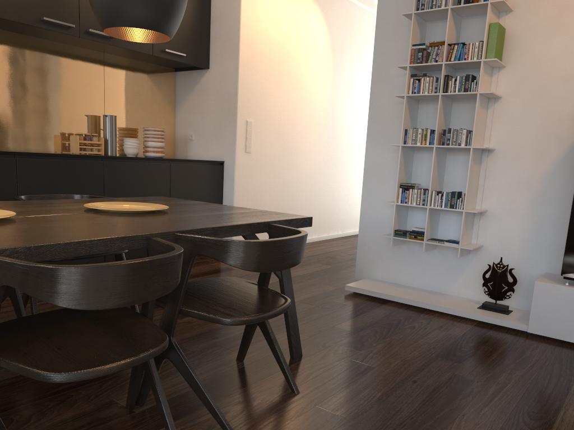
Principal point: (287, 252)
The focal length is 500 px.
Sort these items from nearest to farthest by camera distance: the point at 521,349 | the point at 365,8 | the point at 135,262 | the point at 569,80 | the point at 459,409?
the point at 135,262, the point at 459,409, the point at 521,349, the point at 569,80, the point at 365,8

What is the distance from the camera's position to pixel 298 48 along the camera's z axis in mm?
5072

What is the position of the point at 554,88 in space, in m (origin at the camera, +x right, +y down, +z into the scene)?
(1.61, -0.98, 2.97)

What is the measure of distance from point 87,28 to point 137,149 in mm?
1079

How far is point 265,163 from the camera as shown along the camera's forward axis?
16.2 feet

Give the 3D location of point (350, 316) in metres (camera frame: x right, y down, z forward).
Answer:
(0.39, 0.40, 3.08)

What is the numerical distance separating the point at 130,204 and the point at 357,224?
466cm

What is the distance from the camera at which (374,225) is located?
3.80 m

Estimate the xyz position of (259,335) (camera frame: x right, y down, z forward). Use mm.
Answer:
(-148, 447, 2652)

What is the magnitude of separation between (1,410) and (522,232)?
117 inches

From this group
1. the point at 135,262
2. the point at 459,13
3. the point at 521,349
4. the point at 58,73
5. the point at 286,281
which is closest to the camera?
the point at 135,262

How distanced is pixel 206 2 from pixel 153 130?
1.26 meters

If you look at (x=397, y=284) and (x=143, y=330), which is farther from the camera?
(x=397, y=284)

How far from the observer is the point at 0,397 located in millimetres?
1852

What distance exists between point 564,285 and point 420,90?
1507mm

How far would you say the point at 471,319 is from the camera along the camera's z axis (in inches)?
124

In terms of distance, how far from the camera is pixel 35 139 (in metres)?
3.95

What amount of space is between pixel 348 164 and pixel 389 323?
141 inches

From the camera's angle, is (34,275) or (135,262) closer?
(34,275)

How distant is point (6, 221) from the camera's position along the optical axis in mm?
1649

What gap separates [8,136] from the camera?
12.4 ft

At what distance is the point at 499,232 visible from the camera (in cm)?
326
